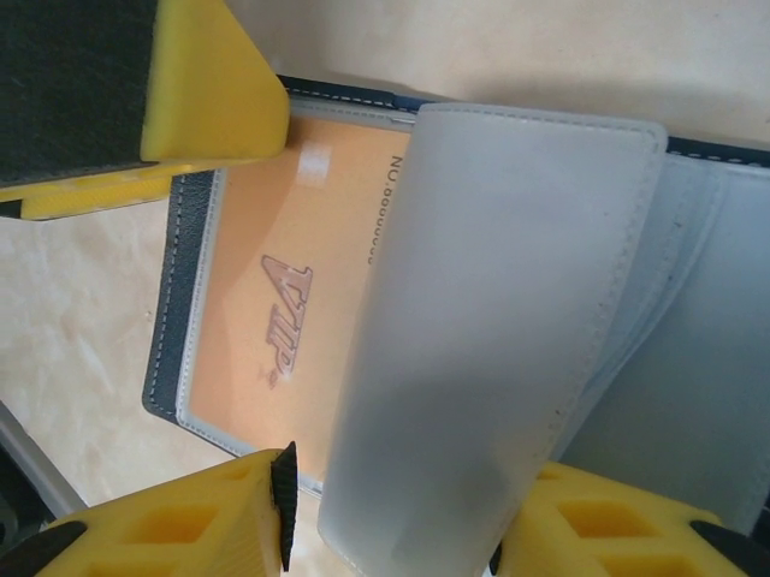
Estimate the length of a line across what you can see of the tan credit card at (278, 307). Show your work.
Actual span ≈ 8.9 cm
Edge pixels: (245, 442), (326, 120)
Apparent span = √((326 - 245)² + (442 - 120)²) = 332 px
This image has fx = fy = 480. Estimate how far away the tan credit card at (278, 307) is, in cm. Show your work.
Distance = focal length · actual span / apparent span = 480 · 8.9 / 332 = 12.9 cm
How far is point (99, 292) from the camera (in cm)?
17.8
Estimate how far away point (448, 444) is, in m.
0.079
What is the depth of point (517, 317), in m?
0.073
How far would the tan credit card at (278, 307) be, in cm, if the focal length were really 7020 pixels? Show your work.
Distance = focal length · actual span / apparent span = 7020 · 8.9 / 332 = 188.2 cm
